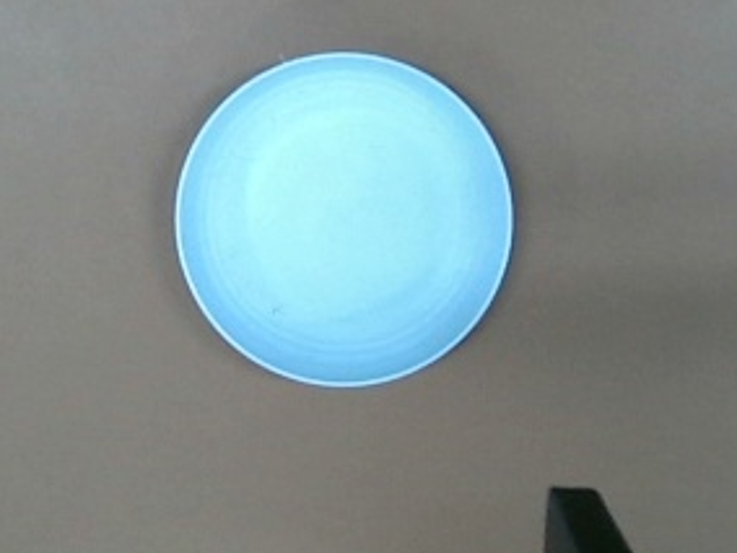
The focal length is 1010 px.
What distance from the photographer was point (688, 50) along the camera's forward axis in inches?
23.83

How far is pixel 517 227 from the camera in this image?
623 mm

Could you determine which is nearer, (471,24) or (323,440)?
(471,24)

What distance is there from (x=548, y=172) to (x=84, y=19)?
29.8cm

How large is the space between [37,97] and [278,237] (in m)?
0.17

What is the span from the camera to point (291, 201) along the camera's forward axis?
0.61 meters

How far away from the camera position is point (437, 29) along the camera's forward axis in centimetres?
59.8

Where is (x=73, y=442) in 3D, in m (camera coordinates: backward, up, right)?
(-0.644, -0.105, -0.188)

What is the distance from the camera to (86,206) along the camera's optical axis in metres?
0.61

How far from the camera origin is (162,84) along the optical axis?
60.0cm

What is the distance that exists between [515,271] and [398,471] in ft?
0.48

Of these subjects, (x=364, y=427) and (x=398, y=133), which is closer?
(x=398, y=133)

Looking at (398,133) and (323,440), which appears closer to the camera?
(398,133)

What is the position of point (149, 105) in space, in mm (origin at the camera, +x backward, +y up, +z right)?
(-602, 105, -134)

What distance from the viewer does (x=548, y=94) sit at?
608 mm

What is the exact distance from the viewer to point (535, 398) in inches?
25.40

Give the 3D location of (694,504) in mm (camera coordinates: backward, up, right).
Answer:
(-662, -142, 204)

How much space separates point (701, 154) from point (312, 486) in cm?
31.7

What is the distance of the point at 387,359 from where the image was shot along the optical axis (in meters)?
0.62

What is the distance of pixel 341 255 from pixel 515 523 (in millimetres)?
204

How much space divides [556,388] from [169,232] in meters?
0.26
